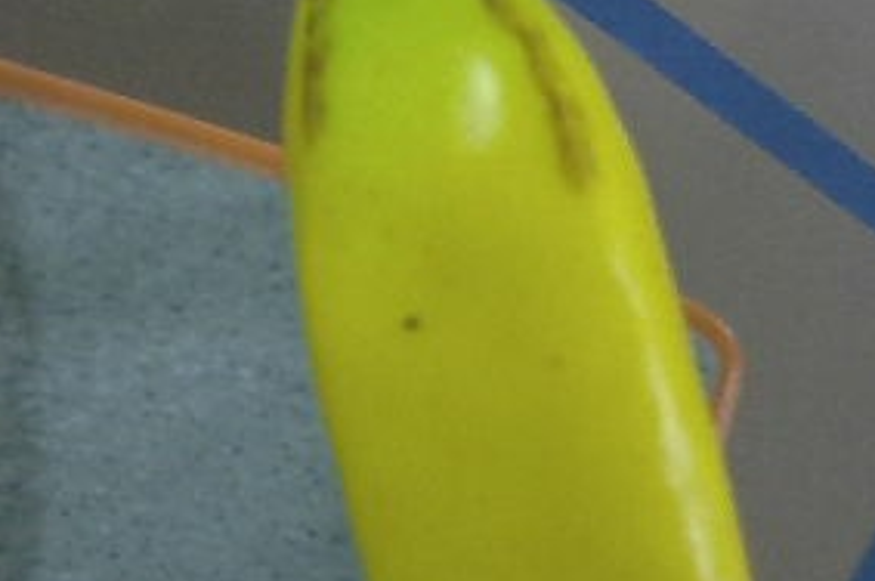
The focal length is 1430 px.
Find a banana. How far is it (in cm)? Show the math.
Pixel: (530, 462)
Endpoints: (339, 454), (700, 383)
Apparent size = sqrt((700 - 339)^2 + (454 - 383)^2) = 368 px
True size ≈ 4.1 cm
Depth = focal length * true size / apparent size = 1430 * 4.1 / 368 = 15.9 cm
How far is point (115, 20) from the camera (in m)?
0.232
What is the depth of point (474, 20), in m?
0.158
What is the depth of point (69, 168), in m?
0.176
